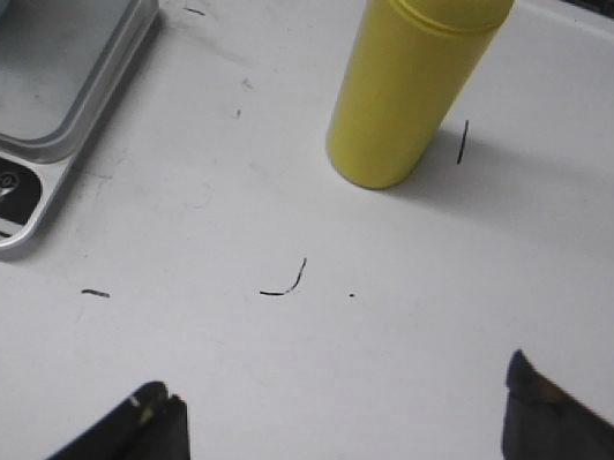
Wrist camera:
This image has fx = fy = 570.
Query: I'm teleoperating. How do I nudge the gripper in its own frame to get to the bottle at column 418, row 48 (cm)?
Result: Right: 4 centimeters, then up: 7 centimeters, then forward: 18 centimeters
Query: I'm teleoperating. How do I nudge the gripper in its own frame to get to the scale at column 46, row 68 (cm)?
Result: Left: 16 centimeters, then up: 6 centimeters, then forward: 24 centimeters
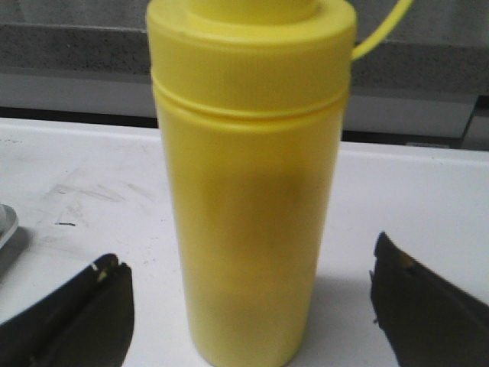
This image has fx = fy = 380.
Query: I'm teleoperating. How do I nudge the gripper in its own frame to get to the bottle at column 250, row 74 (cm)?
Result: Left: 0 centimeters, then up: 6 centimeters, then back: 0 centimeters
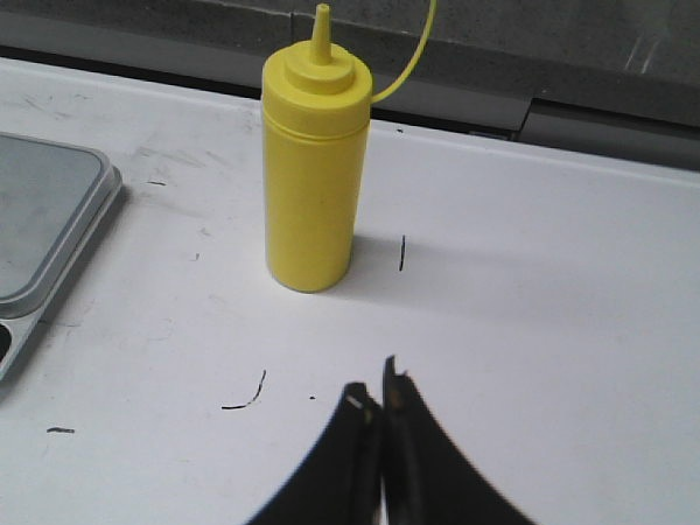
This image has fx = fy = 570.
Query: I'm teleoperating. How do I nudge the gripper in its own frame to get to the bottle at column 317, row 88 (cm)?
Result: Left: 3 centimeters, then up: 5 centimeters, then forward: 21 centimeters
